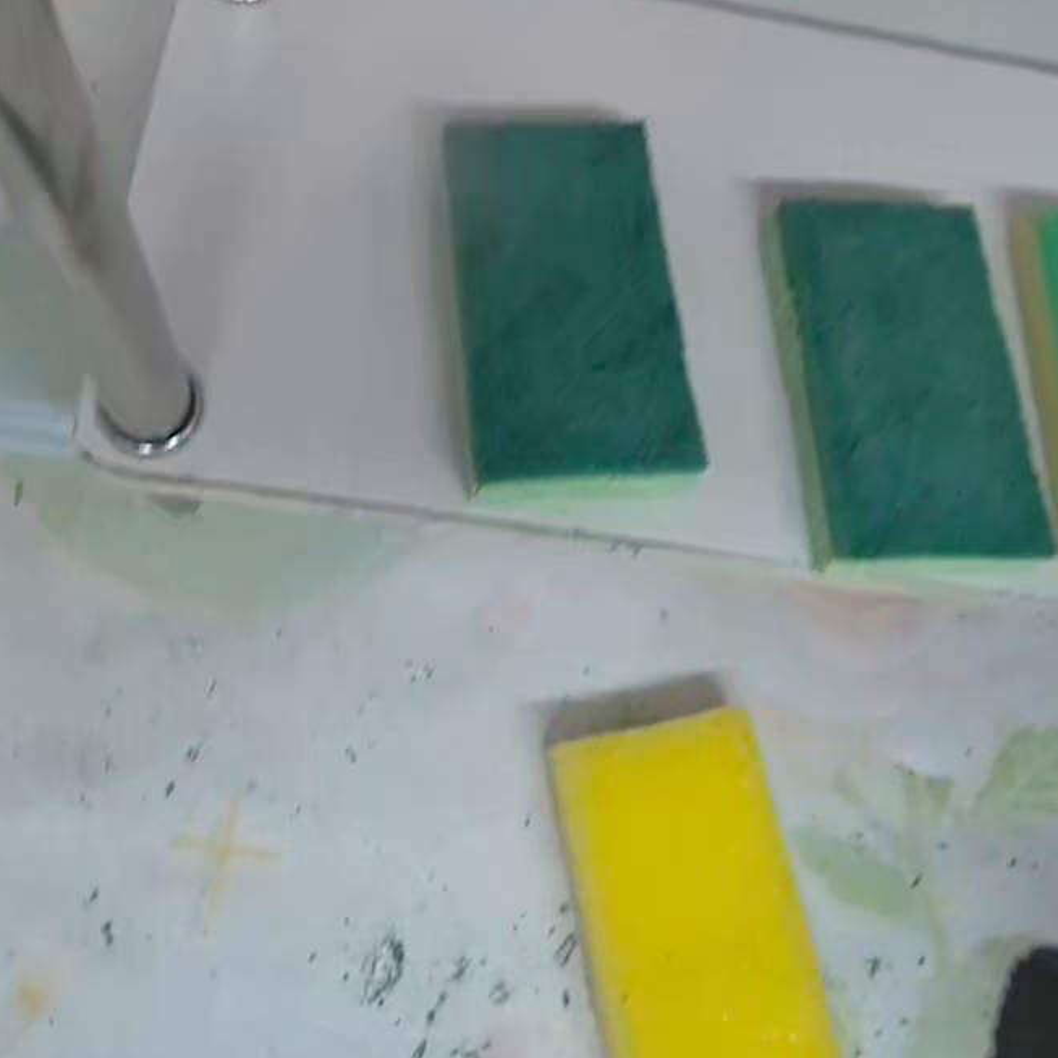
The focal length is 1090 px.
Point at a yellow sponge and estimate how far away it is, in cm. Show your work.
Pixel: (693, 919)
Endpoints: (589, 965), (804, 917)
Size in pixels = √((804 − 589)² + (965 − 917)²) = 220 px
Actual size ≈ 7.0 cm
Distance = focal length × actual size ÷ size in pixels = 1090 × 7.0 ÷ 220 = 34.7 cm
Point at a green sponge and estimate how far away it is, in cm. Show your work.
Pixel: (573, 347)
Endpoints: (554, 121), (591, 491)
Size in pixels = √((591 − 554)² + (491 − 121)²) = 372 px
Actual size ≈ 11.6 cm
Distance = focal length × actual size ÷ size in pixels = 1090 × 11.6 ÷ 372 = 34.0 cm
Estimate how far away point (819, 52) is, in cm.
41.0
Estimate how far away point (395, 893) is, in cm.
34.8
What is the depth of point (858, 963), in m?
0.36
